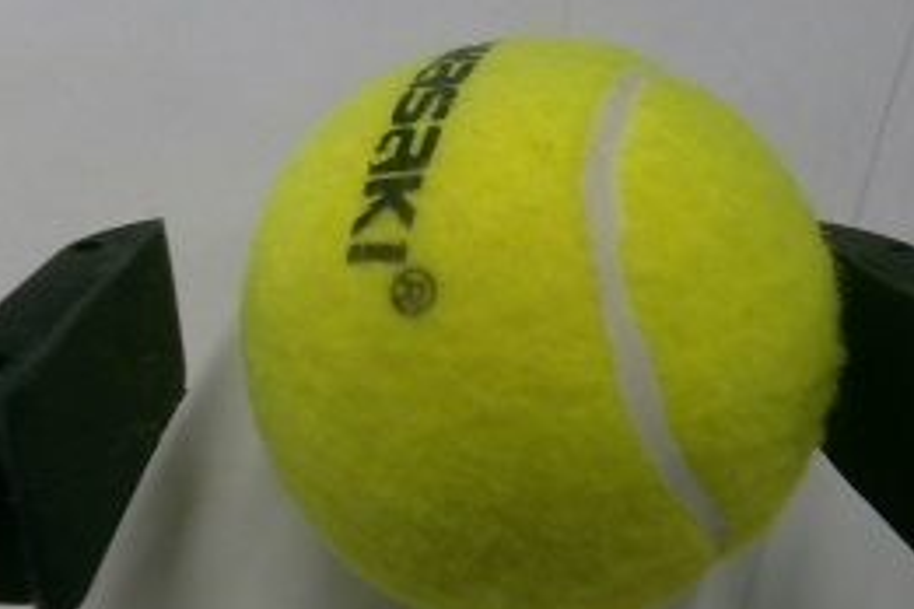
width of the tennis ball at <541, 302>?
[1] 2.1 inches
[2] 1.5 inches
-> 1
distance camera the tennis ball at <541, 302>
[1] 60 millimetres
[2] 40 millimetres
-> 1
